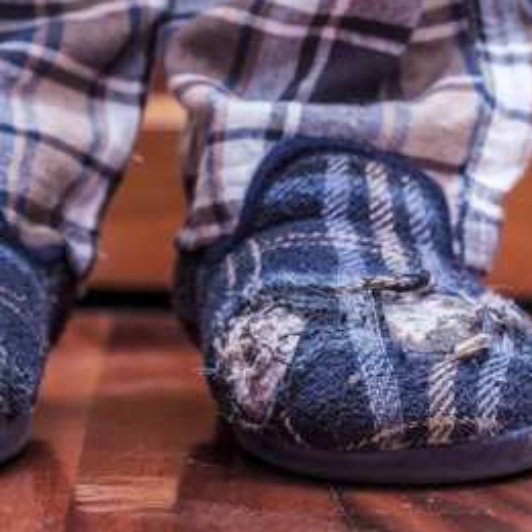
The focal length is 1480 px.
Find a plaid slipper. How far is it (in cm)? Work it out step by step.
Location: (365, 328)
Edges: (238, 226), (528, 467)
Size in the image = √((528 - 238)² + (467 - 226)²) = 377 px
Real size ≈ 11.5 cm
Distance from the camera = focal length · real size / size in the image = 1480 · 11.5 / 377 = 45.1 cm
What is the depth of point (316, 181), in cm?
48.9
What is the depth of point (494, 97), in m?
0.520
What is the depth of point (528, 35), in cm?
53.2
